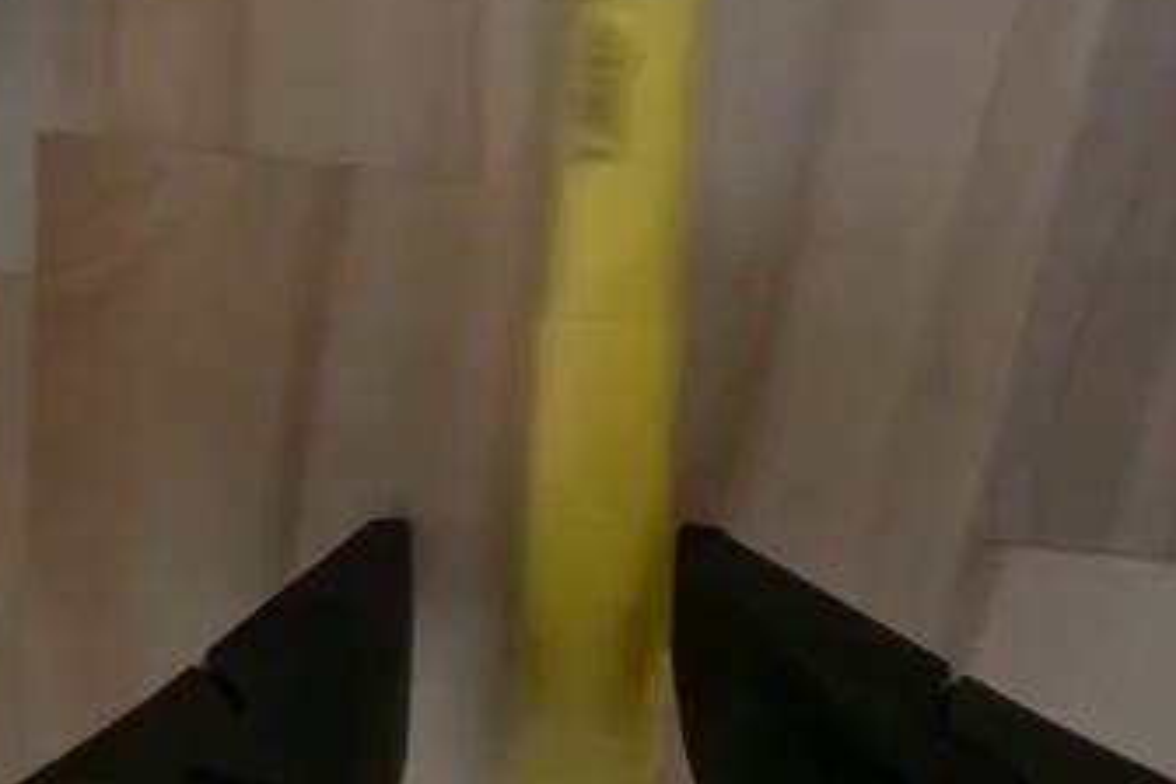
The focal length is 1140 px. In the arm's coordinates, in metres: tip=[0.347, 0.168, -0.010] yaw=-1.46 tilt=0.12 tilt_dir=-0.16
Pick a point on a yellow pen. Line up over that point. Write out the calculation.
Yellow pen: at (600, 351)
Spot straight below the gripper: (563, 588)
Gap right in the picture ≈ 0.003 m
Gap up in the picture ≈ 0.025 m
Picture right, in the arm's axes = (cos(yaw), sin(yaw)) = (cos(-1.46), sin(-1.46)) = (0.111, -0.994)
Picture up, in the arm's axes = (-sin(yaw), cos(yaw)) = (0.994, 0.111)
Move = gap right × picture right + gap up × picture up = 0.003 × (0.111, -0.994) + 0.025 × (0.994, 0.111) = (0.025, 0.000) m
Goal = tip + move = (0.347, 0.168) + (0.025, 0.000) = (0.372, 0.168) m
Length of the move = √(0.025² + 0.000²) = 0.025 m
Already lined up (within 0.02 m)? 0.025 ≥ 0.02, so no
